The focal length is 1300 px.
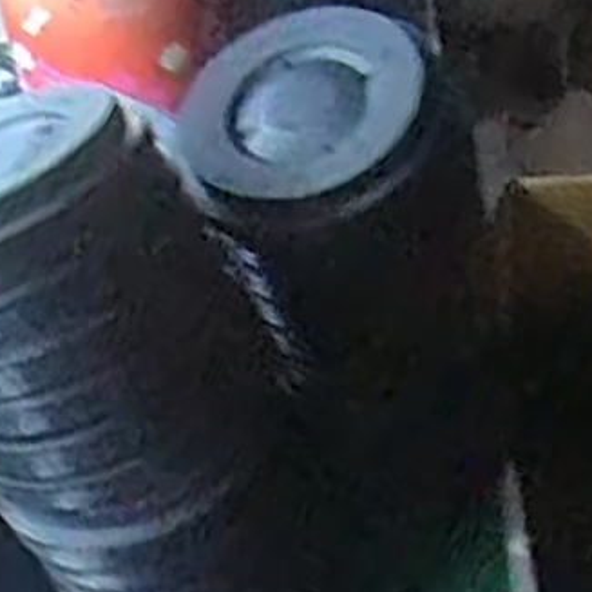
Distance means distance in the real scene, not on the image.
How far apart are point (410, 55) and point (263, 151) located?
0.075 metres

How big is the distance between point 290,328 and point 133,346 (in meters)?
0.093

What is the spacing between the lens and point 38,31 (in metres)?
0.862

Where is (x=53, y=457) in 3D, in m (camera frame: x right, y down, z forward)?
(-0.093, 0.061, 0.513)

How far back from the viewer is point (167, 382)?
1.788 ft

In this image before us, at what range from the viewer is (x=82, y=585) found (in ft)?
1.793

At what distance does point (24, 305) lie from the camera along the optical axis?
49.3 centimetres

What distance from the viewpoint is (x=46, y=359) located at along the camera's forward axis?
1.650 feet

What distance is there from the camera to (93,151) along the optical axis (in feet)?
1.640

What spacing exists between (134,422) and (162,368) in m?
0.027

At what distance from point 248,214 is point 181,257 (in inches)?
1.36

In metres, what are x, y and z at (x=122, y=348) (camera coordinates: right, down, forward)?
(-0.069, 0.020, 0.528)

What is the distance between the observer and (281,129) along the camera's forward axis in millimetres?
558

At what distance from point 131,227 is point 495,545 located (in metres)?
0.253

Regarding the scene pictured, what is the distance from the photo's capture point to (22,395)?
0.500 metres

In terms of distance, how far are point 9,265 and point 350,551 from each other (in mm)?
228

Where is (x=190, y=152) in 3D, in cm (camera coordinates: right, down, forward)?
(-4.4, -6.0, 54.7)

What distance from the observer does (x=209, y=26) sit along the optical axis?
82.4 centimetres
